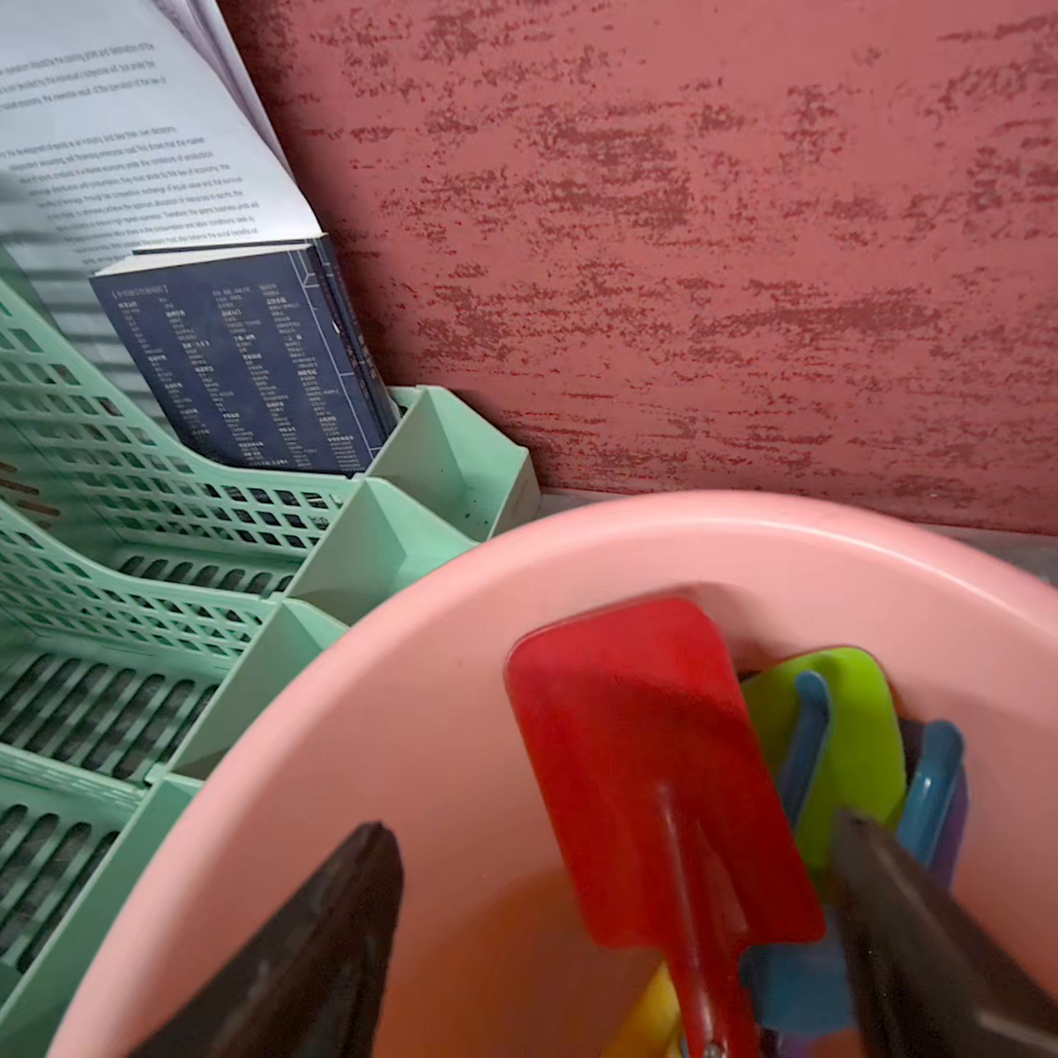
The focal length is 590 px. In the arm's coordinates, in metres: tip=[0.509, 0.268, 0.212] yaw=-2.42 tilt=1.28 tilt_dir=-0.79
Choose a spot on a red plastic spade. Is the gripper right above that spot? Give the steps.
Red plastic spade: pixel (691, 883)
Spot straight below the gripper: (664, 984)
Error right in the image ≈ 0.010 m
Error up in the image ≈ 0.016 m
Image right, in the arm's axes = (cos(yaw), sin(yaw)) = (cos(-2.42), sin(-2.42)) = (-0.751, -0.661)
Image up, in the arm's axes = (-sin(yaw), cos(yaw)) = (0.661, -0.751)
Move = error right × image right + error up × image up = 0.010 × (-0.751, -0.661) + 0.016 × (0.661, -0.751) = (0.003, -0.019) m
Target = tip + move = (0.509, 0.268) + (0.003, -0.019) = (0.512, 0.249) m
Length of the move = √(0.003² + (-0.019)²) = 0.019 m
Lined up (within 0.02 m)? 0.019 < 0.02, so yes
